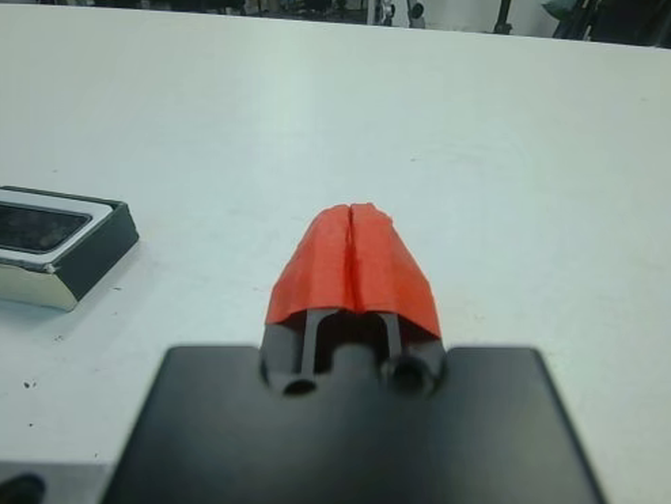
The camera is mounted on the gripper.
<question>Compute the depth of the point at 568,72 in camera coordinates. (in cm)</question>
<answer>Depth: 41.0 cm.</answer>
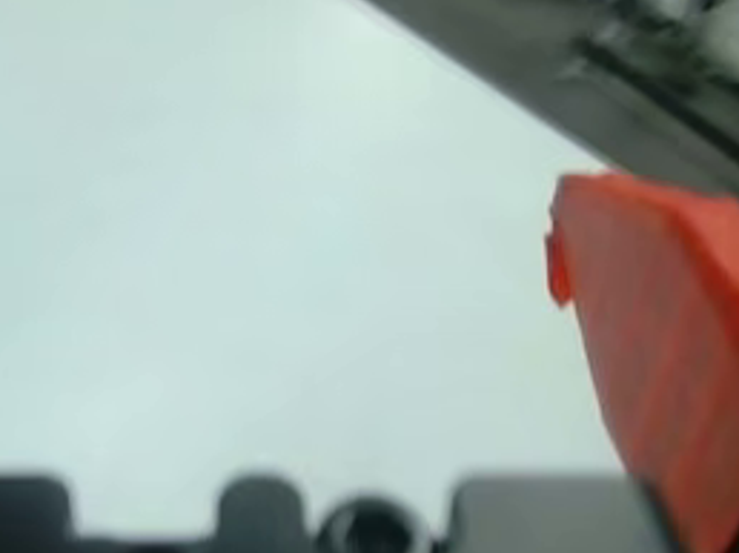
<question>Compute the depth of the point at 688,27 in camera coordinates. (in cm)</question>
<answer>Depth: 252.6 cm.</answer>
